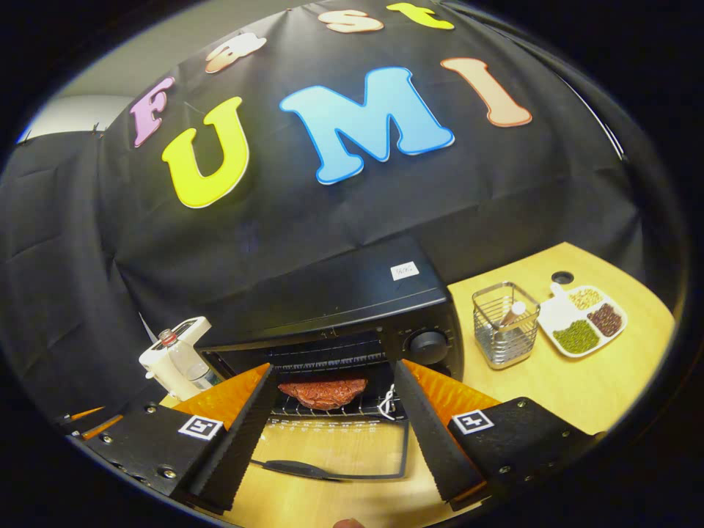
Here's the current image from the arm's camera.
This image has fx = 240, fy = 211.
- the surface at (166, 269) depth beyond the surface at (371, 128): 14.7 cm.
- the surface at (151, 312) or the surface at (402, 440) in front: The surface at (402, 440).
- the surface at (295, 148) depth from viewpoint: 46.9 cm.
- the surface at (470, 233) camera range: 48.2 cm.
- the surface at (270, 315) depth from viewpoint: 26.4 cm.
